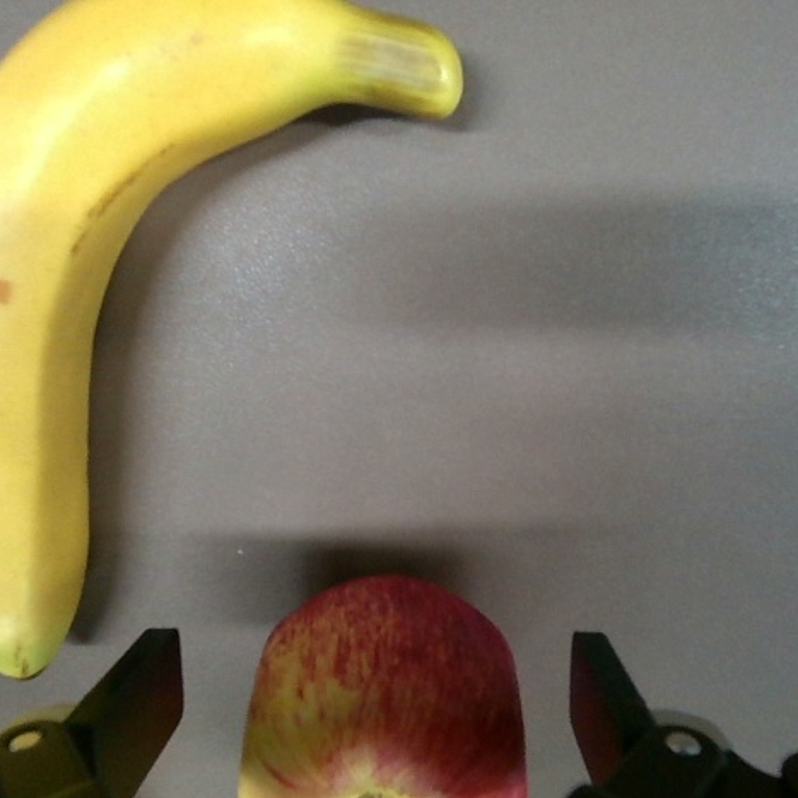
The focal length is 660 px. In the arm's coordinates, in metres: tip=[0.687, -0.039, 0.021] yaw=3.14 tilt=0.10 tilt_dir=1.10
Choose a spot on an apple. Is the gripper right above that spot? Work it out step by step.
Apple: pixel (387, 701)
Going straight down, the gripper lands at: (375, 667)
Offset right in the picture ≈ 0.007 m
Offset up in the picture ≈ 0.013 m, ignoring height (the point only appears below the landing spot because of the viewpoint)
Picture right, in the arm's axes = (cos(yaw), sin(yaw)) = (cos(3.14), sin(3.14)) = (-1.000, 0.002)
Picture up, in the arm's axes = (-sin(yaw), cos(yaw)) = (-0.002, -1.000)
Move = offset right × picture right + offset up × picture up = 0.007 × (-1.000, 0.002) + 0.013 × (-0.002, -1.000) = (-0.007, -0.013) m
Target = tip + move = (0.687, -0.039) + (-0.007, -0.013) = (0.680, -0.052) m
Length of the move = √((-0.007)² + (-0.013)²) = 0.015 m
Lined up (within 0.02 m)? 0.015 < 0.02, so yes
